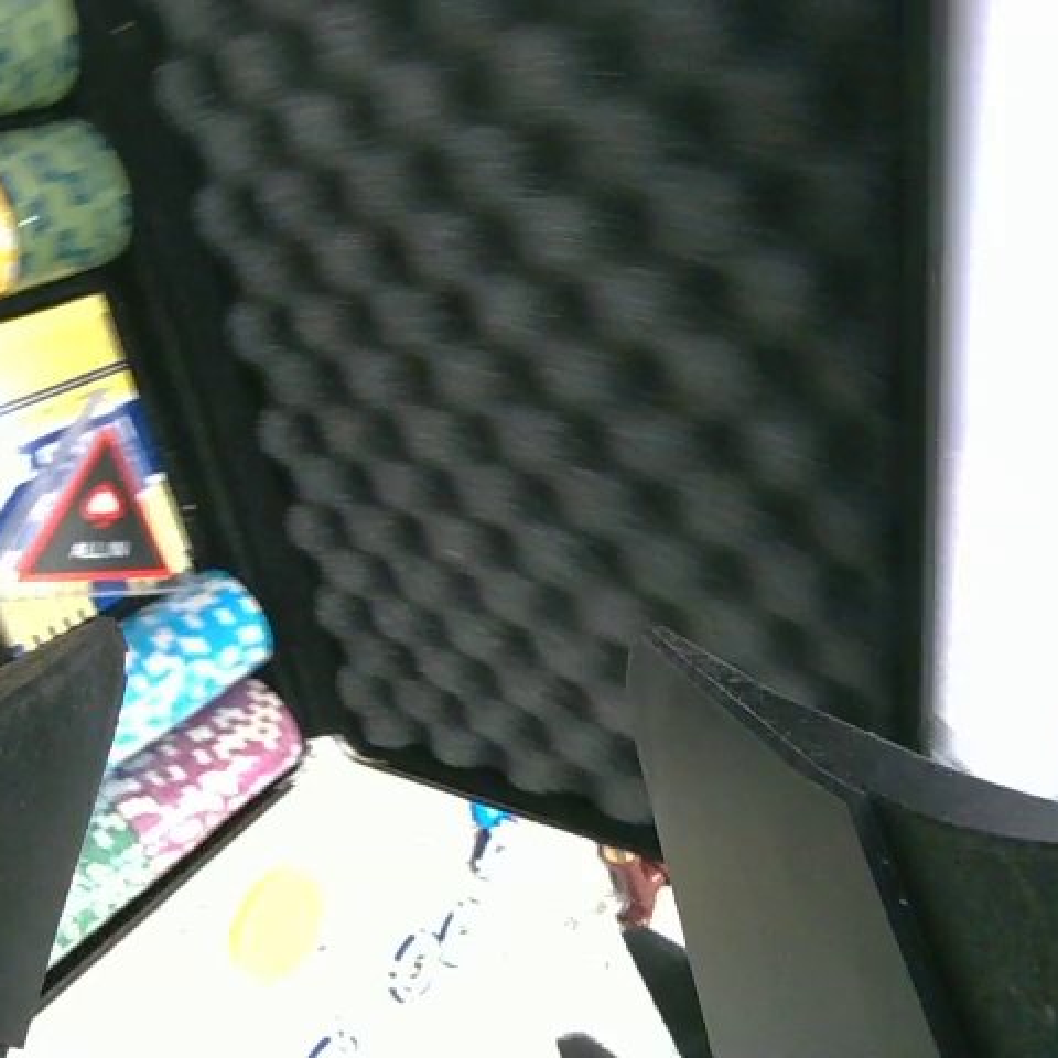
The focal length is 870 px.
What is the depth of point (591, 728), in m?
0.268
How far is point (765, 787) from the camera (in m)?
0.090
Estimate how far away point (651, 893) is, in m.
0.629
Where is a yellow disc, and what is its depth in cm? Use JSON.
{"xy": [276, 926], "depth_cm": 38.5}
